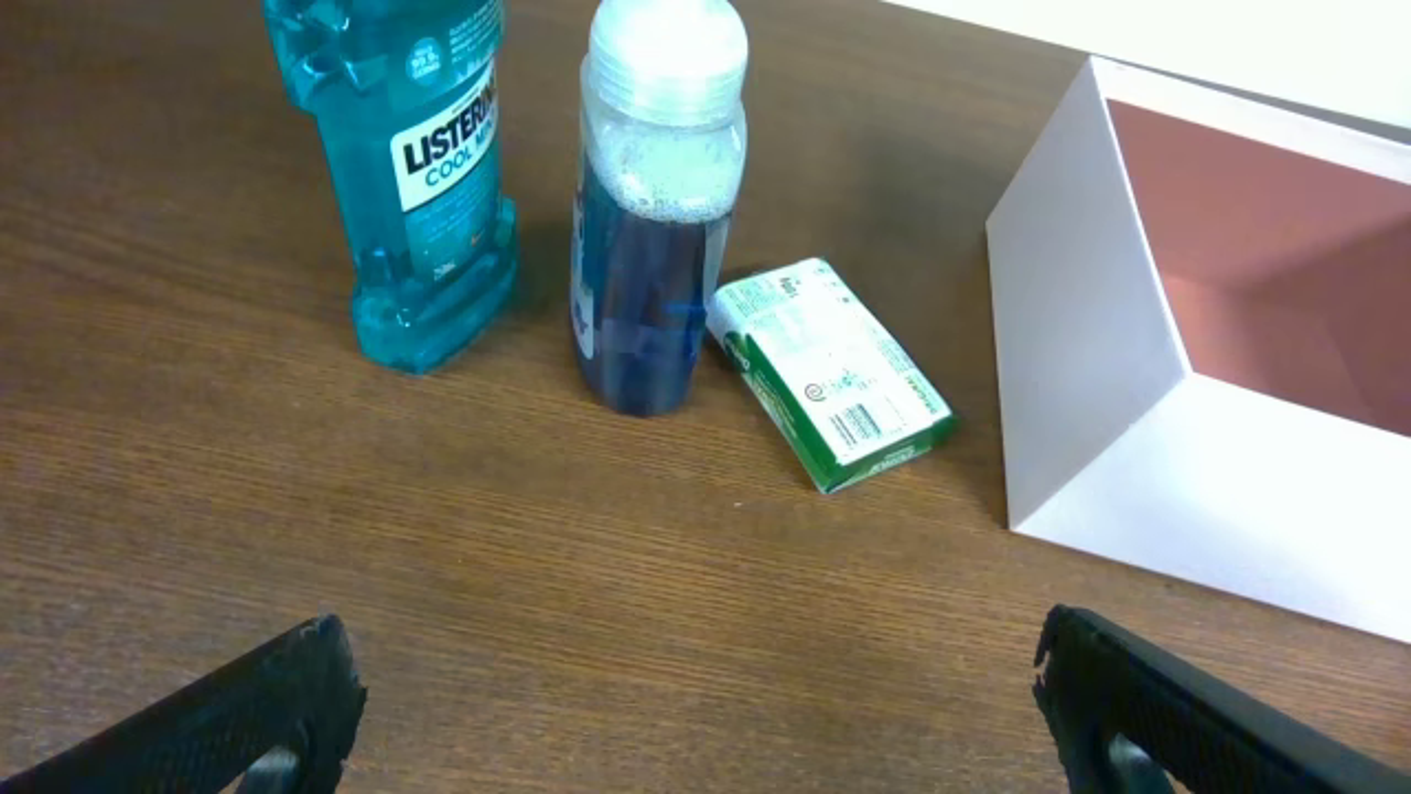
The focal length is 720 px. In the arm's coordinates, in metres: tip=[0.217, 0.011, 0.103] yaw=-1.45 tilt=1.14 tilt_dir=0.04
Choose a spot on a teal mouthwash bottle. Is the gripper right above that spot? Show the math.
Teal mouthwash bottle: pixel (384, 58)
Spot straight below the gripper: below the image
Error right in the image ≈ -0.079 m
Error up in the image ≈ 0.136 m
Image right, in the arm's axes = (cos(yaw), sin(yaw)) = (cos(-1.45), sin(-1.45)) = (0.121, -0.993)
Image up, in the arm's axes = (-sin(yaw), cos(yaw)) = (0.993, 0.121)
Move = error right · image right + error up · image up = -0.079 · (0.121, -0.993) + 0.136 · (0.993, 0.121) = (0.125, 0.095) m
Target = tip + move = (0.217, 0.011) + (0.125, 0.095) = (0.342, 0.106) m
Distance to move = √(0.125² + 0.095²) = 0.157 m
Lined up (within 0.02 m)? 0.157 ≥ 0.02, so no
